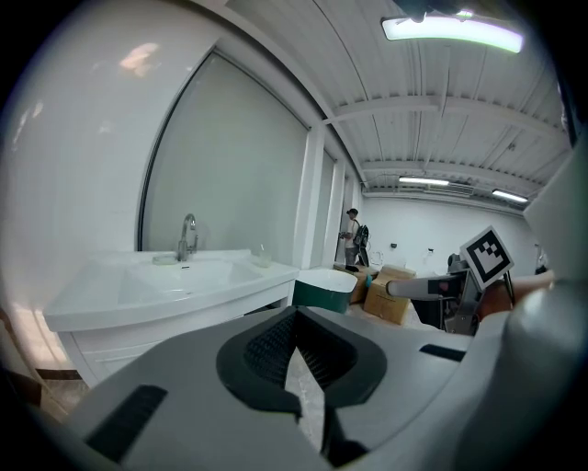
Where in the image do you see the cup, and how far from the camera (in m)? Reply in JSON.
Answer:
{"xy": [262, 257], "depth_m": 0.838}

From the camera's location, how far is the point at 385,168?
9.441ft

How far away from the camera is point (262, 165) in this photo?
4.158 ft

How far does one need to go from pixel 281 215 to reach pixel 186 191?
1.000 m

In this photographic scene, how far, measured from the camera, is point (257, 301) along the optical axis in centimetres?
56.6

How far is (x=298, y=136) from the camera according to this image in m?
1.680

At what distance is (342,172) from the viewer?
2.664 metres

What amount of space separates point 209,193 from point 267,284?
31.13 inches

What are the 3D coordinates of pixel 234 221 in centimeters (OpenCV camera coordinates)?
(-50.2, -12.0, 110.5)

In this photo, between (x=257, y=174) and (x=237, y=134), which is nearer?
(x=237, y=134)

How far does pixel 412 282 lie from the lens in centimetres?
15.8

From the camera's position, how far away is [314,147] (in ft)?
5.873

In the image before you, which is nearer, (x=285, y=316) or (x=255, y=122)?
(x=285, y=316)

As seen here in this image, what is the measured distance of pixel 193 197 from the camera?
80.8 cm

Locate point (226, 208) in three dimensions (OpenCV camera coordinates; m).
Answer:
(-0.544, -0.218, 1.031)

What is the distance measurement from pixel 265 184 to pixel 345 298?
50.44 inches

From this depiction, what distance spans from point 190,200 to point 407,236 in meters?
5.282

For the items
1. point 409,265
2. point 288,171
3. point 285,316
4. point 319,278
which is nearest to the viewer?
point 285,316
